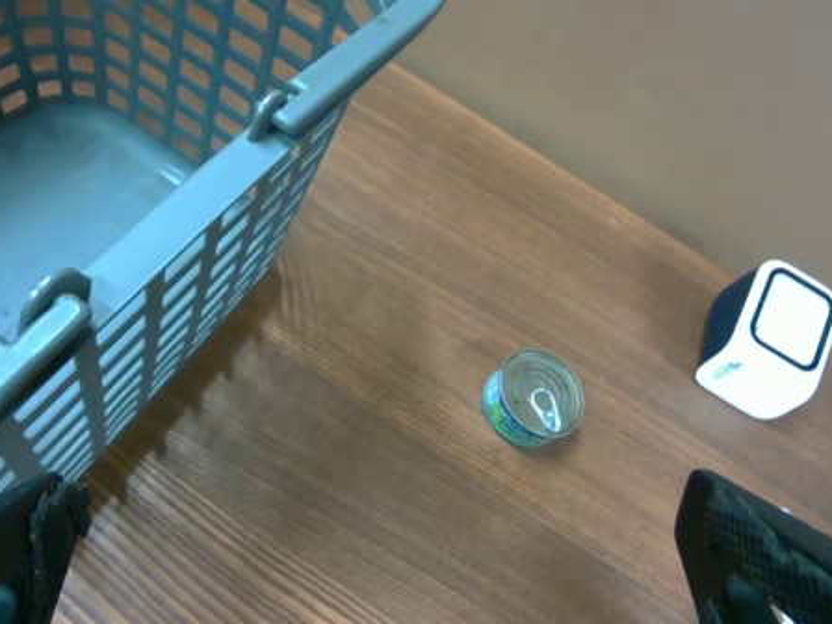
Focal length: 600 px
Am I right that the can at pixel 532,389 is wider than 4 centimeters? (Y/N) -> Y.
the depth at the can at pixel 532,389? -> About 483 millimeters.
